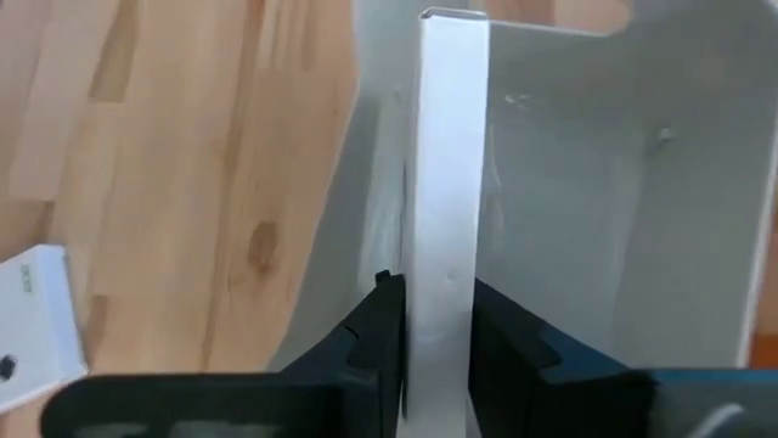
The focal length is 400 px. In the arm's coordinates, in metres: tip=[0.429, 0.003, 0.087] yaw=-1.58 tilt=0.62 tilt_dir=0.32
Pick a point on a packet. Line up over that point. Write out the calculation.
Packet: pixel (450, 146)
Spot straight below the gripper: (434, 288)
Offset right in the picture ≈ 0.009 m
Offset up in the picture ≈ 0.025 m
Picture right, in the arm's axes = (cos(yaw), sin(yaw)) = (cos(-1.58), sin(-1.58)) = (-0.009, -1.000)
Picture up, in the arm's axes = (-sin(yaw), cos(yaw)) = (1.000, -0.009)
Move = offset right × picture right + offset up × picture up = 0.009 × (-0.009, -1.000) + 0.025 × (1.000, -0.009) = (0.025, -0.009) m
Target = tip + move = (0.429, 0.003) + (0.025, -0.009) = (0.454, -0.006) m
Length of the move = √(0.025² + (-0.009)²) = 0.027 m
Lined up already (within 0.02 m)? 0.027 ≥ 0.02, so no
